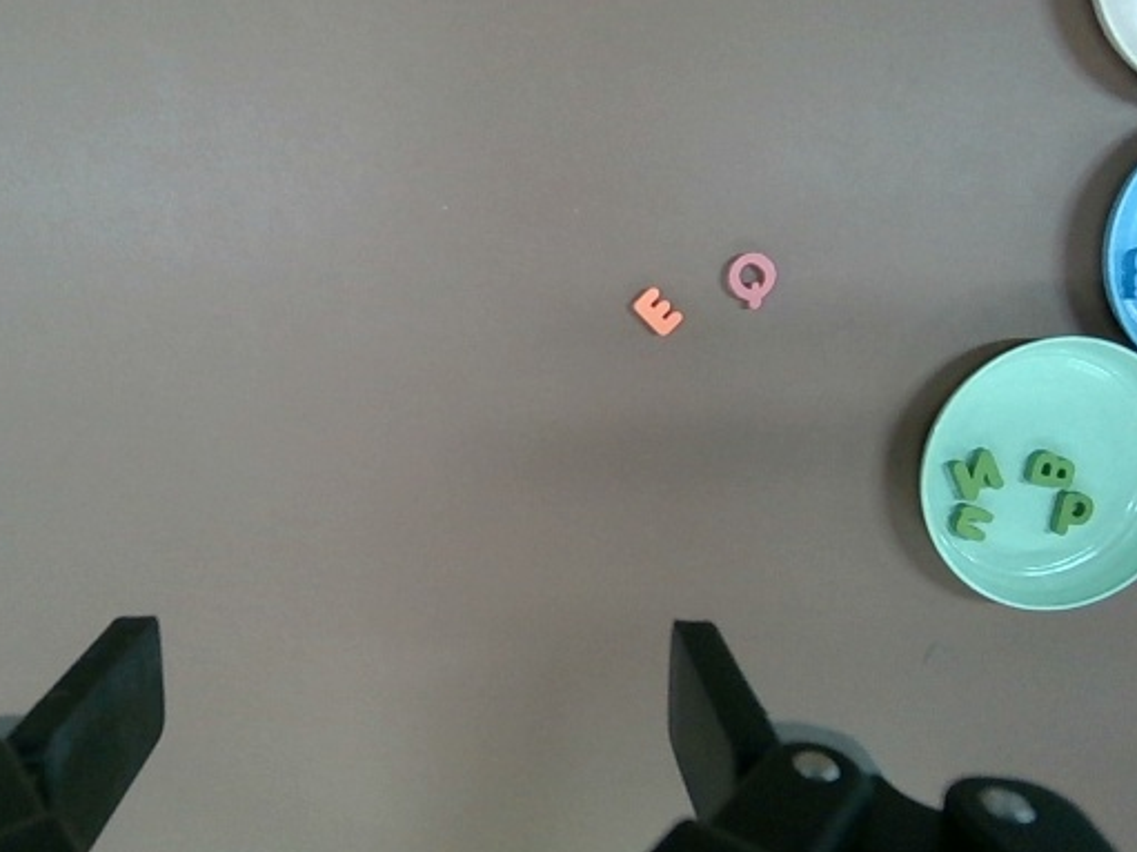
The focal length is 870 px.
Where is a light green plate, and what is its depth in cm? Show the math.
Pixel: (1053, 566)
Opposite edges: (1046, 339), (1046, 610)
Apparent size = 610 − 339 = 271 px
Actual size ≈ 19.9 cm
Distance from the camera = focal length × actual size / apparent size = 870 × 19.9 / 271 = 63.9 cm
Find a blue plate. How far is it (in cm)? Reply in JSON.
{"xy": [1133, 223], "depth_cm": 59.4}
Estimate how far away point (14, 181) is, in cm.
58.3
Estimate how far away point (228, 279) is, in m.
0.596
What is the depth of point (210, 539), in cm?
61.8
